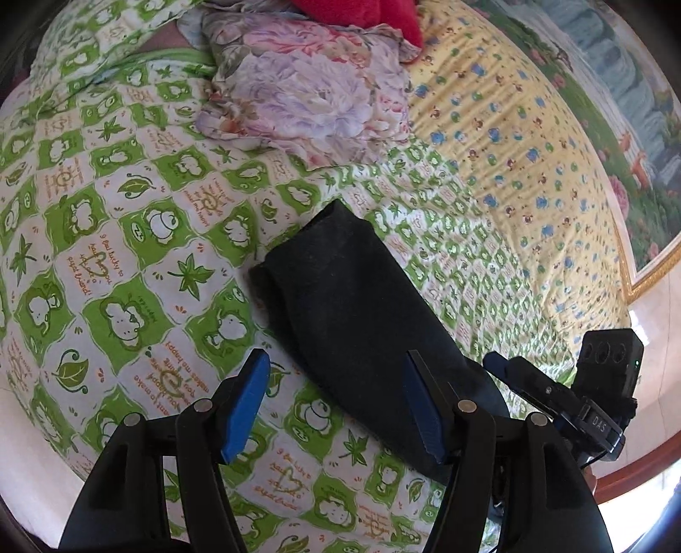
Out of the green-and-white checked cartoon bedsheet @ [128, 238] and the spot at [419, 279], closest to the camera is the green-and-white checked cartoon bedsheet @ [128, 238].
The spot at [439, 135] appears at a camera distance of 50.1 cm.
The distance between the lens and the spot at [147, 397] is 9.9 cm.
The actual distance between the green-and-white checked cartoon bedsheet @ [128, 238] and the spot at [439, 135] is close to 61.7 cm.
The spot at [176, 407] has a depth from the camera of 10.6 cm.
From the spot at [147, 397] to the spot at [226, 138] it is 22.6 cm.
Of the spot at [226, 138] and the spot at [176, 327], the more distant from the viewpoint is the spot at [226, 138].
The z-distance from the camera to the spot at [189, 389] is 11.6 cm.
